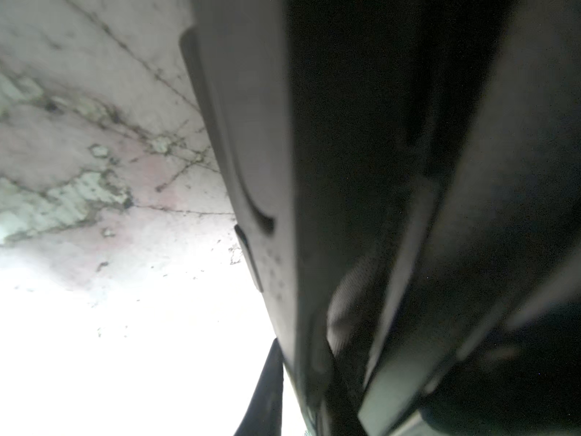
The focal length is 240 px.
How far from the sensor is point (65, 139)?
7.1 centimetres

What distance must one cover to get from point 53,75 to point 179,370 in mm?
146

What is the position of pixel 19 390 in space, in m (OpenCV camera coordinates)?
(-0.098, 0.058, 0.094)

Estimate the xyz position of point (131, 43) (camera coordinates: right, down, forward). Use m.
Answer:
(-0.045, -0.046, 0.070)

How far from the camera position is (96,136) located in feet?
0.24

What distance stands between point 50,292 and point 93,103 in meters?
0.06

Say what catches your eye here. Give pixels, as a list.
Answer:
- dark shell (447, 151)

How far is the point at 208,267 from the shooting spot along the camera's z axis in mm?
129

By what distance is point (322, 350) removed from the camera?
7.5 cm

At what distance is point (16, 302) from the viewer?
81mm

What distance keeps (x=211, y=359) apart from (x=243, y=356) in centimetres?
3.4

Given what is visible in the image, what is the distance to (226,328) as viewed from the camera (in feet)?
0.54

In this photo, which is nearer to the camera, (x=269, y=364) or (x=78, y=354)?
(x=269, y=364)

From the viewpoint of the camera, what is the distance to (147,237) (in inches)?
3.92

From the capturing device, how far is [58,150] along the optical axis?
7.1cm

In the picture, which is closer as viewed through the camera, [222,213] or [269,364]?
[269,364]

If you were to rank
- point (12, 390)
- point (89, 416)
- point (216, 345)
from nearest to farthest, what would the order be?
1. point (12, 390)
2. point (89, 416)
3. point (216, 345)

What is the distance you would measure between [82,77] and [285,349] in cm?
9.4
